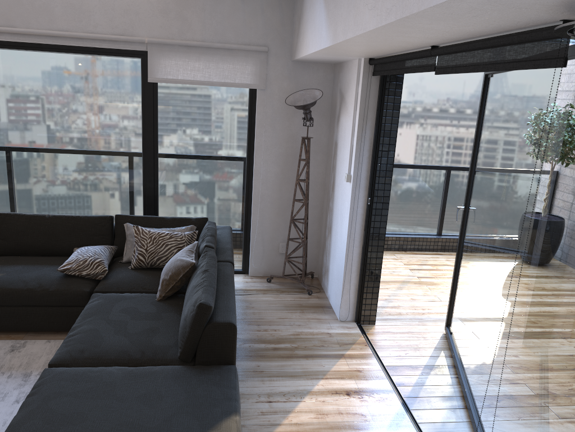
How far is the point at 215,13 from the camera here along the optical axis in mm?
4273

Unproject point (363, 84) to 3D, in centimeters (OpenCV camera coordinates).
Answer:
(55, -101, 360)

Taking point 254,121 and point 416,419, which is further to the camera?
point 254,121

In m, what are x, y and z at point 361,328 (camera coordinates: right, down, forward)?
(0.60, 0.85, 4.03)

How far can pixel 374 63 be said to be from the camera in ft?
11.3

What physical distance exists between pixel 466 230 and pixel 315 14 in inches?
74.0

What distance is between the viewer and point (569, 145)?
76.7 inches

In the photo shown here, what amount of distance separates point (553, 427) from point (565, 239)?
0.69m

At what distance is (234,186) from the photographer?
477 centimetres

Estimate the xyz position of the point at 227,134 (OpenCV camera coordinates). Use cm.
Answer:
(-56, -83, 463)

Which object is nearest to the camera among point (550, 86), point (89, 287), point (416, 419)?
point (550, 86)

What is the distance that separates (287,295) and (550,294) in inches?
109

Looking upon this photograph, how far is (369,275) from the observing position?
4007mm

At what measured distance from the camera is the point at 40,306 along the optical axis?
11.5 feet

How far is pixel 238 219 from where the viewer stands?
4.86 metres

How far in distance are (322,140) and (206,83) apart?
1.17 metres

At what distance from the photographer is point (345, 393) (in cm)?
309

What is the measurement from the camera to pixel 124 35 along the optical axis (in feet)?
13.9

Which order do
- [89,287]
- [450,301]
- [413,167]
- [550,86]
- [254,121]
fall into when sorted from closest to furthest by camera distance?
[550,86]
[89,287]
[450,301]
[254,121]
[413,167]

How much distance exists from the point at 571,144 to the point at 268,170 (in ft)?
9.98

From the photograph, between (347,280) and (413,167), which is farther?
(413,167)

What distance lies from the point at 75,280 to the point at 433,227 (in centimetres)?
430

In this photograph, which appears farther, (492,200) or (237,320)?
(237,320)
